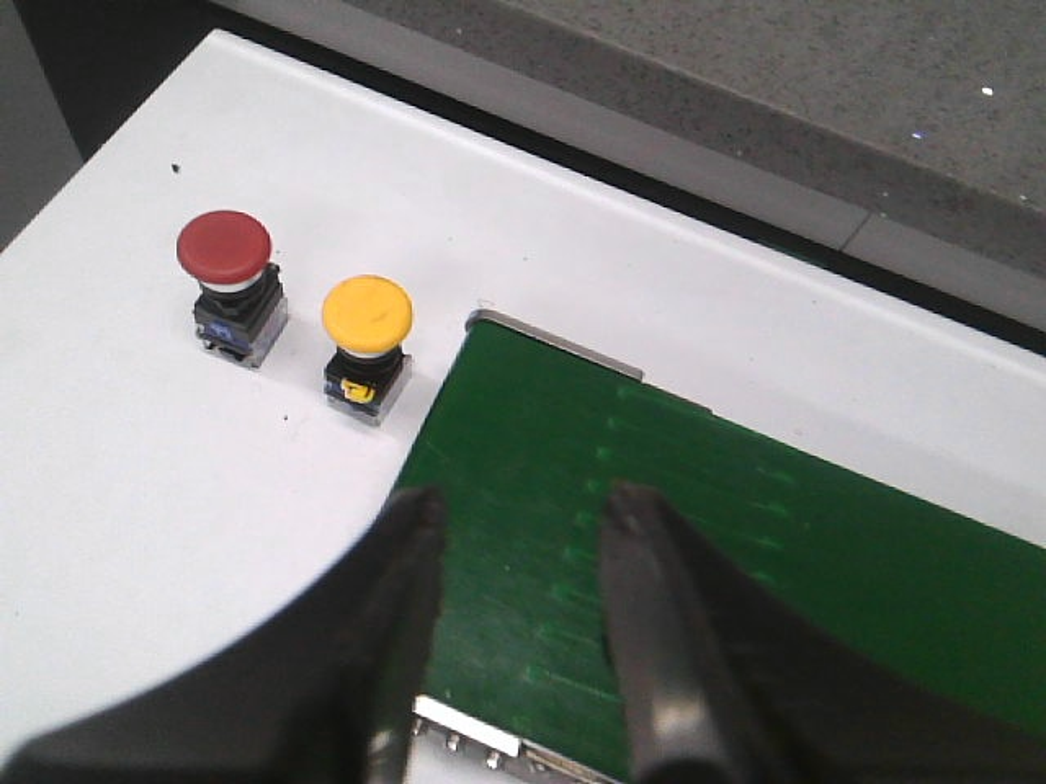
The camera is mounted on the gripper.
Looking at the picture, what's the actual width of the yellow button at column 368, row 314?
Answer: 3.6 cm
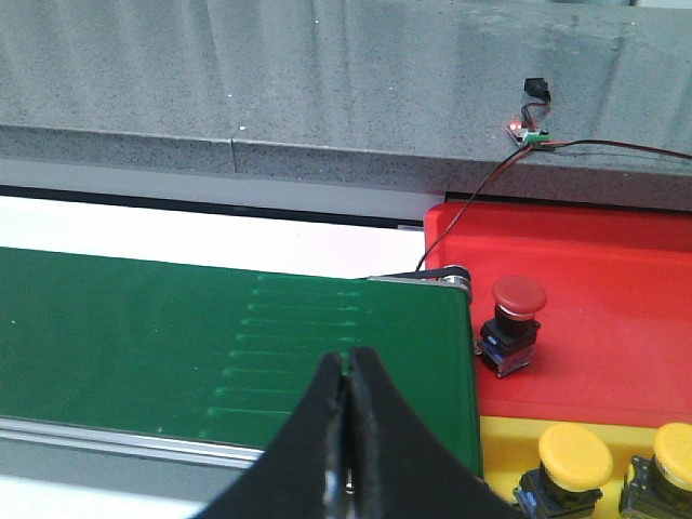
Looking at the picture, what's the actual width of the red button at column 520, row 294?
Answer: 3.6 cm
